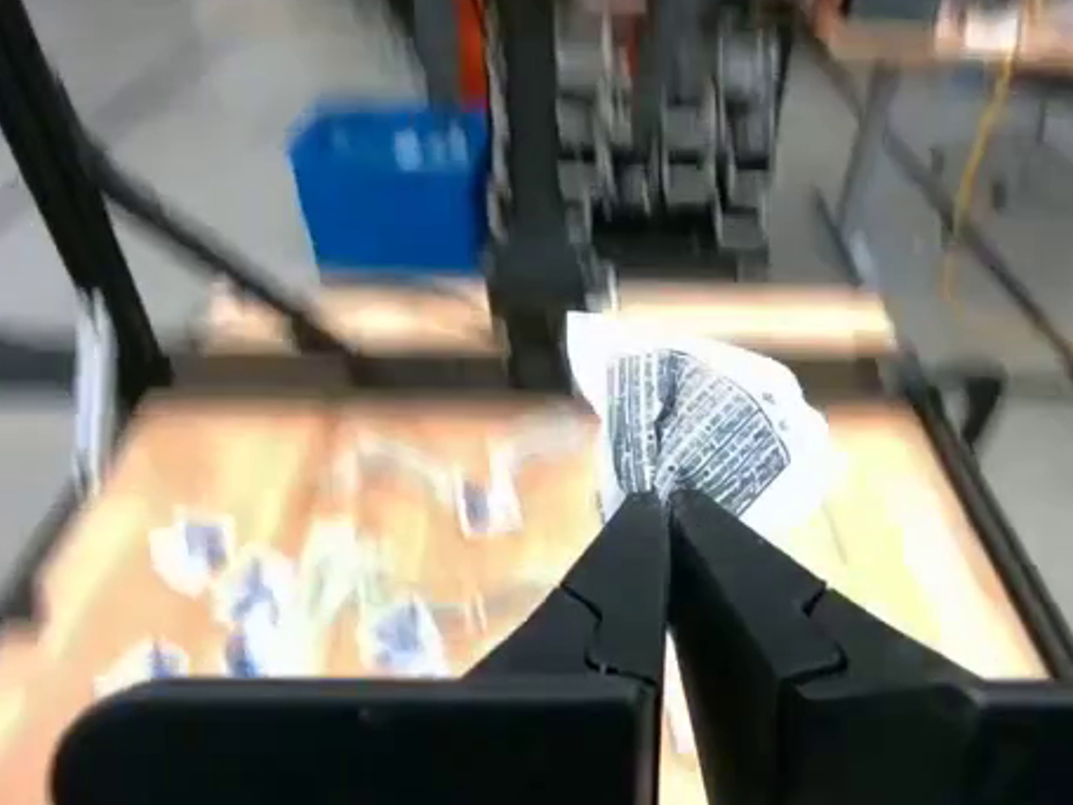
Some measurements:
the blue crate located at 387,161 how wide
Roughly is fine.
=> About 2 feet.
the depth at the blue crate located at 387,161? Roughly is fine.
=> 7 feet.
